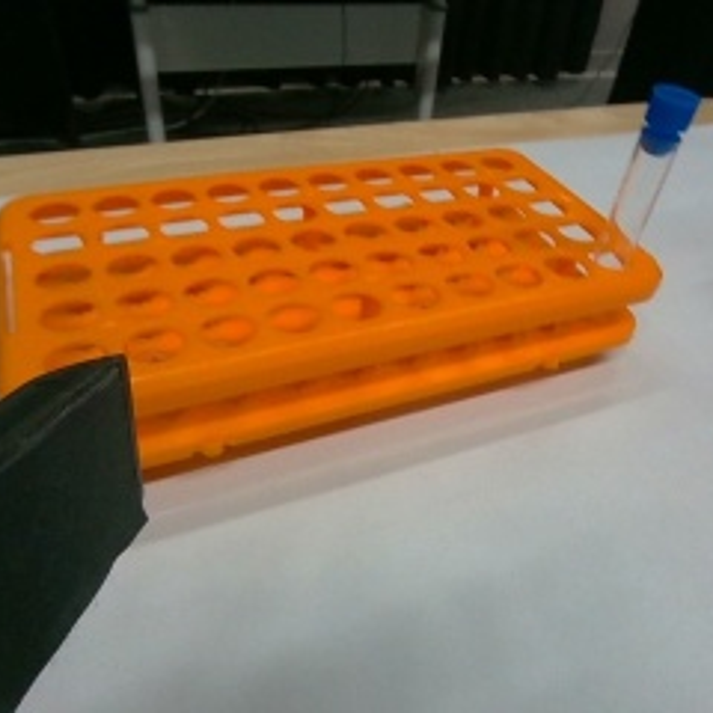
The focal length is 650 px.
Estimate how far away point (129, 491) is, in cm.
8.3
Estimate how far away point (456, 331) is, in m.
0.23
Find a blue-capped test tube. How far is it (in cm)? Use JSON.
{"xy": [672, 102], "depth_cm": 21.5}
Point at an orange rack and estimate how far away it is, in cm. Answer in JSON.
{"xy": [316, 295], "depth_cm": 22.6}
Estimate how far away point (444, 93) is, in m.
2.35
